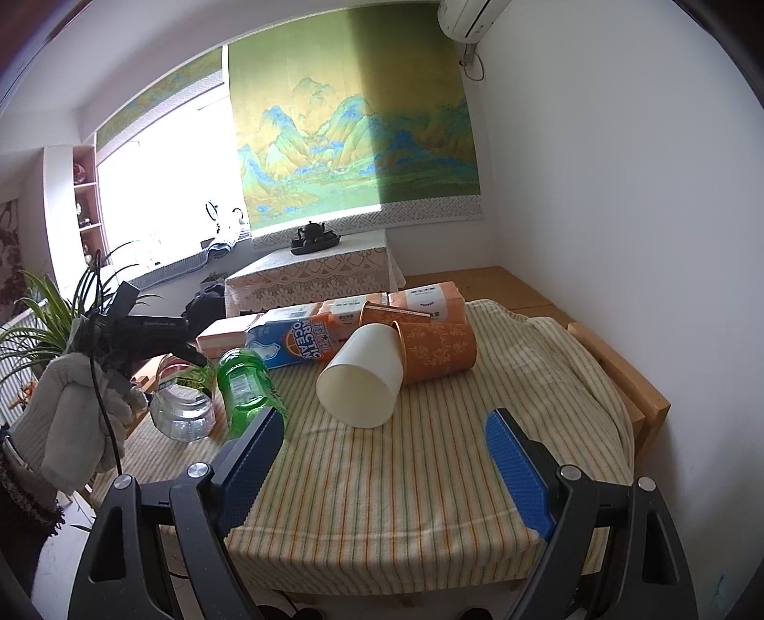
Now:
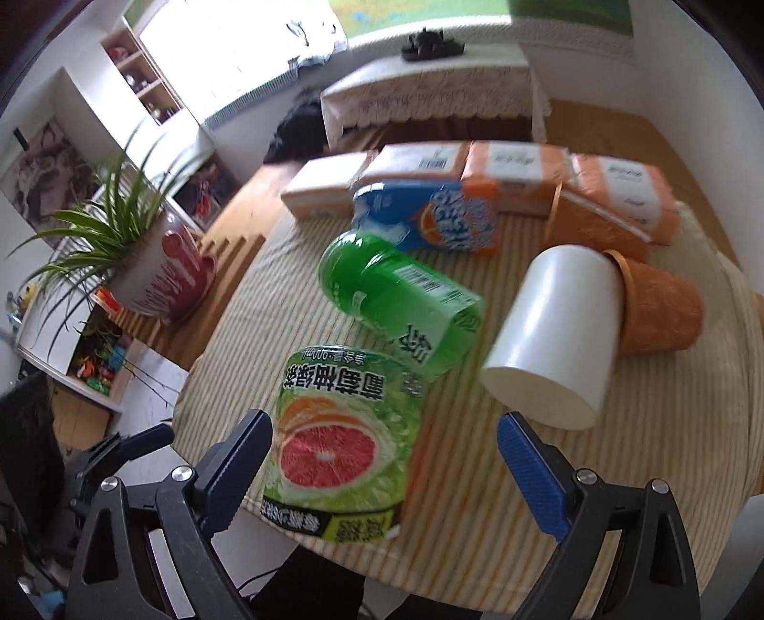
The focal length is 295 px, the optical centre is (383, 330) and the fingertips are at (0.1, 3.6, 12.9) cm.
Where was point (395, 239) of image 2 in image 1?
[271, 354]
